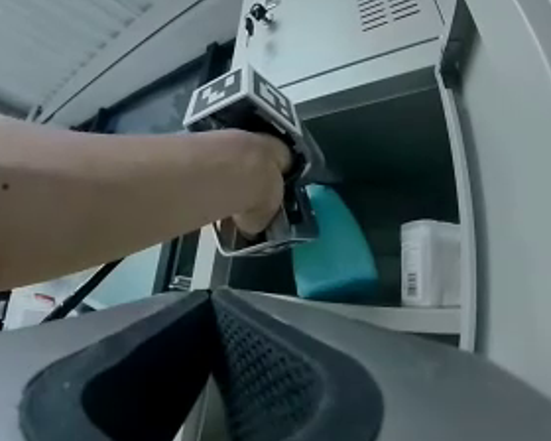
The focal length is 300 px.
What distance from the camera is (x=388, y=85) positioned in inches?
10.94

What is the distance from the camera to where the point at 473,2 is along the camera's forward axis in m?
0.140

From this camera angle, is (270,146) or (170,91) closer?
(270,146)

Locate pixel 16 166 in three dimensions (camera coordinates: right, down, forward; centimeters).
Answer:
(-10.6, -1.7, 9.3)

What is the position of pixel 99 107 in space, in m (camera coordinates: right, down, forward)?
(-1.806, -1.117, 2.547)

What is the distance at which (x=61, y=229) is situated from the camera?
10.9 cm

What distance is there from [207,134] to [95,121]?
3.152 meters

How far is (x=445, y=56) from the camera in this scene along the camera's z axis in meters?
0.220

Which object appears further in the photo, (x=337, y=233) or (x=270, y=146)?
(x=337, y=233)

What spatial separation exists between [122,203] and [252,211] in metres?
0.103

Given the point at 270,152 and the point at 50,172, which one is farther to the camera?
the point at 270,152

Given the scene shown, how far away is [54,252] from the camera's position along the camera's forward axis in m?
0.109

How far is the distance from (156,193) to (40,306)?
1.468 metres

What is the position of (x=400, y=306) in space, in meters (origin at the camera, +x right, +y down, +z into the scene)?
(0.121, 0.085, 0.292)

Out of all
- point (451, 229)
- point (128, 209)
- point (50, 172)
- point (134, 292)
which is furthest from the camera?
point (134, 292)

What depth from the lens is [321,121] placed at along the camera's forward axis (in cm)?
34.4

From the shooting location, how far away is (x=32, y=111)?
2989 mm

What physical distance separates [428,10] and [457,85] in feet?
0.314

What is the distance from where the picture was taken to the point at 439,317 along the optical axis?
25.8 cm

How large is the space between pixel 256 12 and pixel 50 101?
3.802 meters

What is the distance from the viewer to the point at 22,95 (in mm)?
2676

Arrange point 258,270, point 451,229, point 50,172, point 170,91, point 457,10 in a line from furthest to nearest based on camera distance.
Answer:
point 170,91 → point 258,270 → point 451,229 → point 457,10 → point 50,172

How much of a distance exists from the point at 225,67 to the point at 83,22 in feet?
4.378
